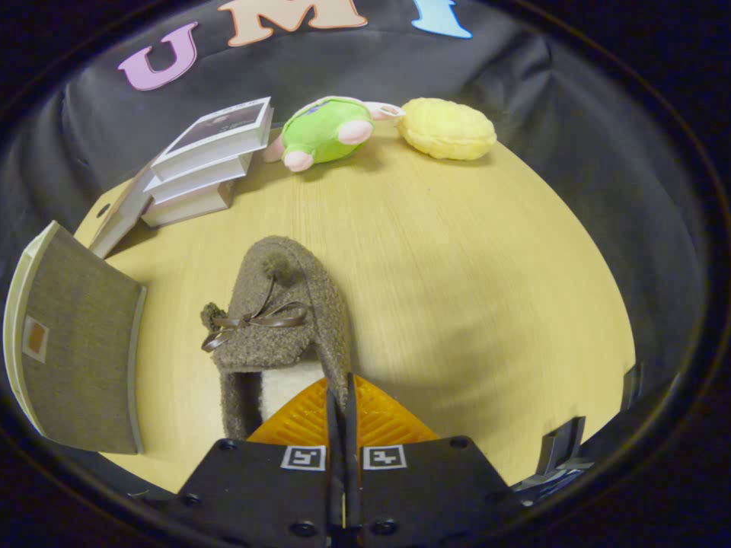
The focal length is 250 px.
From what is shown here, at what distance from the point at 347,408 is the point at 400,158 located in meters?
0.395

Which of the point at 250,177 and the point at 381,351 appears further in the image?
the point at 250,177

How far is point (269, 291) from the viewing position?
15.5 centimetres

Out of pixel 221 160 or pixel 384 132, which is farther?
pixel 384 132

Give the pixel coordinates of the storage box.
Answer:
(76, 351)

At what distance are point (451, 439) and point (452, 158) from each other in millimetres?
427

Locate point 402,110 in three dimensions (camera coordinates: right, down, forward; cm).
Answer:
(6.6, -30.0, 31.5)

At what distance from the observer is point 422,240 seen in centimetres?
27.7

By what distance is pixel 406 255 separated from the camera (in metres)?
0.267

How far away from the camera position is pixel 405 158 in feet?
1.198

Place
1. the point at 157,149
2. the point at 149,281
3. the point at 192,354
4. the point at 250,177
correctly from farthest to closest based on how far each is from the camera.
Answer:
1. the point at 157,149
2. the point at 250,177
3. the point at 149,281
4. the point at 192,354

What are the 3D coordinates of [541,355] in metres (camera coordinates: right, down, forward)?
(0.191, 0.096, 0.205)

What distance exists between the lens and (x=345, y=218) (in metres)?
0.297

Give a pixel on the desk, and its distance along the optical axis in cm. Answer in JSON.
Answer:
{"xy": [461, 289], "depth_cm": 24.6}

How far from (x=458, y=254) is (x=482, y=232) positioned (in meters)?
0.056

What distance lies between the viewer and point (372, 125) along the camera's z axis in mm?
281

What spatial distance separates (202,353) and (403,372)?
0.661ft

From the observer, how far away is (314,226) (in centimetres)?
29.0

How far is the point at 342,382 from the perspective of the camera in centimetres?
12.1

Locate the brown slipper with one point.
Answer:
(282, 319)

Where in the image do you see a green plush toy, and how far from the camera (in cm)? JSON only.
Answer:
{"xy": [324, 132], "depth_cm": 28.4}
